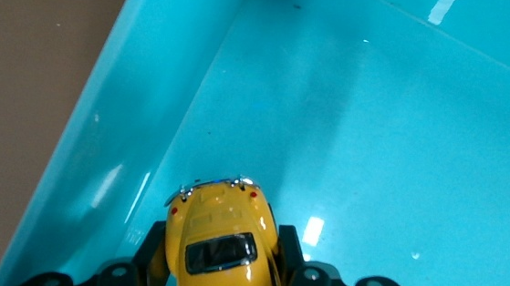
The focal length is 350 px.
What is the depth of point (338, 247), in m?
0.200
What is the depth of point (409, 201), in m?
0.196
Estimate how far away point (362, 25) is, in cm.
19.1
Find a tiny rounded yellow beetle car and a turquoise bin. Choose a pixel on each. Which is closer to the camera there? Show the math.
Tiny rounded yellow beetle car: at (221, 232), depth ~ 12.4 cm
Turquoise bin: at (334, 49), depth ~ 19.3 cm
Compare the depths: 12.4 < 19.3
Answer: tiny rounded yellow beetle car
